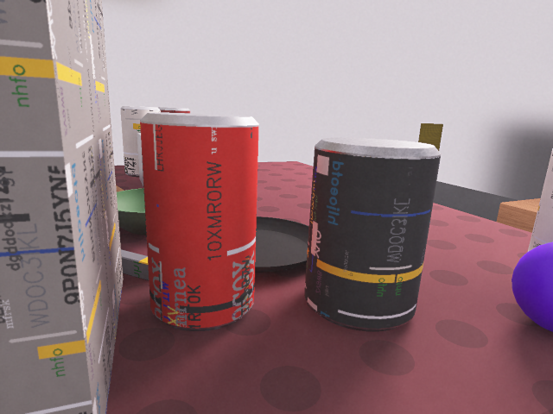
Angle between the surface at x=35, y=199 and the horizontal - 90°
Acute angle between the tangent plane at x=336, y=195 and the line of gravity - 0°
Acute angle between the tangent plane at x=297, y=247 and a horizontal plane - 0°
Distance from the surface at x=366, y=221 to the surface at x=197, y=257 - 9.3 centimeters
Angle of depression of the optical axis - 15°
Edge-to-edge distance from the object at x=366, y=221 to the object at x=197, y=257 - 3.5 centimeters
